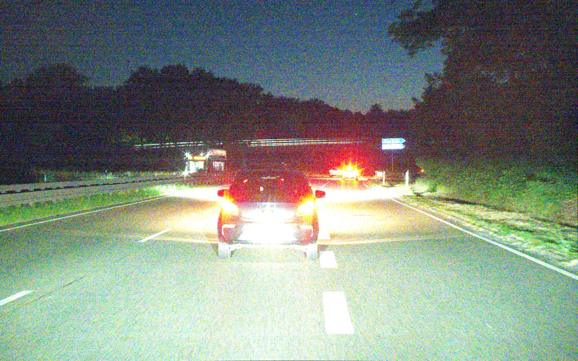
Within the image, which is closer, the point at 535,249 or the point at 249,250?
the point at 249,250

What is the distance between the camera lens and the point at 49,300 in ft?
39.0

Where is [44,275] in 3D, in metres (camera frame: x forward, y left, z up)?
(14.20, 3.34, -1.35)

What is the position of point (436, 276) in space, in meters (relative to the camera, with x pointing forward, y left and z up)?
(14.56, -2.11, -1.40)

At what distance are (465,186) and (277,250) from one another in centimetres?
3834

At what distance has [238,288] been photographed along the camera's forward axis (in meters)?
13.2

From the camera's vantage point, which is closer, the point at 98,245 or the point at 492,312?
the point at 492,312

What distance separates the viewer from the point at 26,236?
21.5m

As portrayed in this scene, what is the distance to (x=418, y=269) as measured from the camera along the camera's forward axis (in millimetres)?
15630

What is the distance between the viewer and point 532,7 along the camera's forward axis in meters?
34.2

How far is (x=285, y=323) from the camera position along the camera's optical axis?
1011 centimetres

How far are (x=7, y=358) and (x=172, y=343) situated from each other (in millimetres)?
1419

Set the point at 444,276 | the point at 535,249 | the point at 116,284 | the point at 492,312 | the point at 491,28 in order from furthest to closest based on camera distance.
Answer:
the point at 491,28 → the point at 535,249 → the point at 444,276 → the point at 116,284 → the point at 492,312

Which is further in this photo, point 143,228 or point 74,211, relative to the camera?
point 74,211

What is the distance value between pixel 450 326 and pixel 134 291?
4329mm

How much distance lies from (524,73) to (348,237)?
60.8ft

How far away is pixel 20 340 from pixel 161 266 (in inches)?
262

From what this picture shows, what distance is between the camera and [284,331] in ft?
31.6

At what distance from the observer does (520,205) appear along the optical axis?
107 feet

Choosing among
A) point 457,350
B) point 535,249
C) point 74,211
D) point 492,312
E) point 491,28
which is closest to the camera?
point 457,350

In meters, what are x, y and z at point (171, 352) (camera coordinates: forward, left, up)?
(8.55, 0.96, -1.45)

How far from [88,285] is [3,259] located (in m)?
3.97

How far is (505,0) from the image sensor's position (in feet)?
106
